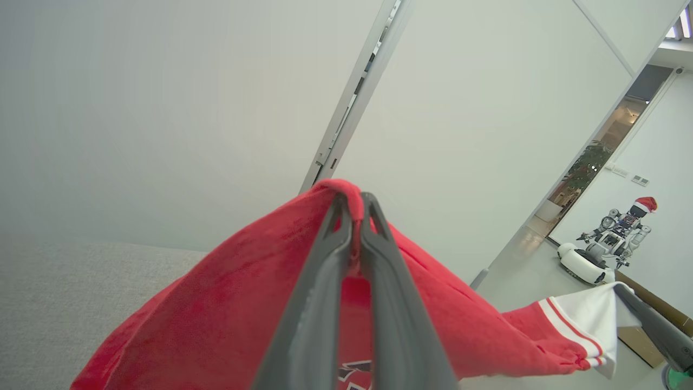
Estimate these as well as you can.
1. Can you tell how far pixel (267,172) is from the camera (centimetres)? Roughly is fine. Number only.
75
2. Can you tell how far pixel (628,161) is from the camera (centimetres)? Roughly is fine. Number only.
302
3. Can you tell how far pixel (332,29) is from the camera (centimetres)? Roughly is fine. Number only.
63
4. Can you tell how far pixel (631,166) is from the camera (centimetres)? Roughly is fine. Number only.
297
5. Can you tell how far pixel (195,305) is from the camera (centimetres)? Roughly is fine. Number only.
11
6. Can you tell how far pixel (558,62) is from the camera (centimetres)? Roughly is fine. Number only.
87
